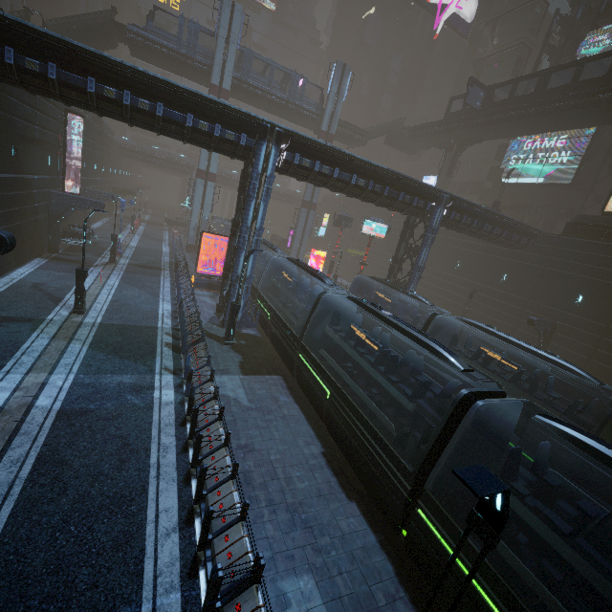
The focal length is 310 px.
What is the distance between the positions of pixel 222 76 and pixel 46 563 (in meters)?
41.5

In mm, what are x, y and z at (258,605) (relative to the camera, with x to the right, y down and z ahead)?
(-903, 5721, 5840)

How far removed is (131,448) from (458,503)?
383 inches

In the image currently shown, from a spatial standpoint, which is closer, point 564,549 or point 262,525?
point 564,549

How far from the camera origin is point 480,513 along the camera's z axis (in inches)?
156

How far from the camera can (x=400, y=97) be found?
7162 cm

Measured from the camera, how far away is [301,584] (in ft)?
23.1

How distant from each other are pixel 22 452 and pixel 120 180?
66426 mm

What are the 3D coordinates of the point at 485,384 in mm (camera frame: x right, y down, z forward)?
(9421, 4145, 16078)

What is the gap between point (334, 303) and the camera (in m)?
14.7

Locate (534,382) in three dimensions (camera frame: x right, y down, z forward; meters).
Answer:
(9.25, 3.12, 12.41)

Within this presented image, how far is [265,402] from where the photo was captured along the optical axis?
1328 cm

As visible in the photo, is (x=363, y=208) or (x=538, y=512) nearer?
(x=538, y=512)

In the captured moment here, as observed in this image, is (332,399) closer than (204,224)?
Yes

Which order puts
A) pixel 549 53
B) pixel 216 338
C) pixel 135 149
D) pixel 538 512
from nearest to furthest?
pixel 538 512, pixel 216 338, pixel 549 53, pixel 135 149

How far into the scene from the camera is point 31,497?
24.0 ft

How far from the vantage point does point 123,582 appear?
626cm

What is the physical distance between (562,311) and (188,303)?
30310 millimetres

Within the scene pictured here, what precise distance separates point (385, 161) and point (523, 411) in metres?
74.2

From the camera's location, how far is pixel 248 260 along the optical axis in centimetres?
1886

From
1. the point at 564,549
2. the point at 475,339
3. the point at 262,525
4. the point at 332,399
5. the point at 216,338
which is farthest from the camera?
the point at 475,339

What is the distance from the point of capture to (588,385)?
79.4 feet

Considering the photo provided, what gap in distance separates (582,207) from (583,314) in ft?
58.9
